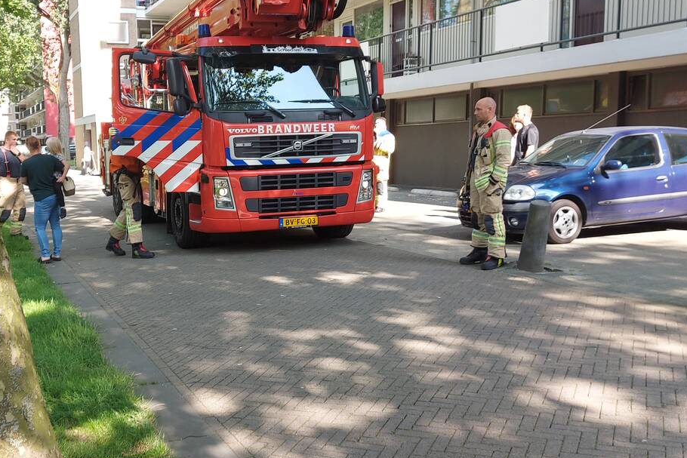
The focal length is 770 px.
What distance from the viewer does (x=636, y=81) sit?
619 inches

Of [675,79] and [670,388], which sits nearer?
[670,388]

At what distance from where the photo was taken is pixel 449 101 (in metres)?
21.5

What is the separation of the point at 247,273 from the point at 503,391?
456 cm

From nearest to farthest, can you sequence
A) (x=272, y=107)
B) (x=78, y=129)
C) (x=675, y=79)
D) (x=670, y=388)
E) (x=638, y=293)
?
(x=670, y=388) < (x=638, y=293) < (x=272, y=107) < (x=675, y=79) < (x=78, y=129)

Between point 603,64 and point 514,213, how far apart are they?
236 inches

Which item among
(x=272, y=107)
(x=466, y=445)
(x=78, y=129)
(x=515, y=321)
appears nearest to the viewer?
(x=466, y=445)

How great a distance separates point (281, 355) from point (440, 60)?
660 inches

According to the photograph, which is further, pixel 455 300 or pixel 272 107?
pixel 272 107

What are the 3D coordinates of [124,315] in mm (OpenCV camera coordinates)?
(-1916, 755, 6763)

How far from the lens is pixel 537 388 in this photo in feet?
15.2

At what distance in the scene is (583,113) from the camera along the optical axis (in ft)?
55.2

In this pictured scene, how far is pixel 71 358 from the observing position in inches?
203

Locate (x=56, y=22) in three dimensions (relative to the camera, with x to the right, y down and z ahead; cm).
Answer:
(-1679, -1209, 4512)

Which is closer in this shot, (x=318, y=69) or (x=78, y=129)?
(x=318, y=69)

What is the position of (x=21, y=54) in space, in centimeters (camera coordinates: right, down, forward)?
(-1891, -1024, 4536)

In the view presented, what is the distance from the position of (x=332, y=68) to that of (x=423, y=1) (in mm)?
13360

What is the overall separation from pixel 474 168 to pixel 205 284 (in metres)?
3.24

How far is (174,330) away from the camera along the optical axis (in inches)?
243

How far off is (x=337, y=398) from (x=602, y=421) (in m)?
1.49

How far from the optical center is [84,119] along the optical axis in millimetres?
48711

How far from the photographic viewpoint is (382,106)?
10456mm

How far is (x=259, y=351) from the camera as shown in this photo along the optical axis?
5.51 m
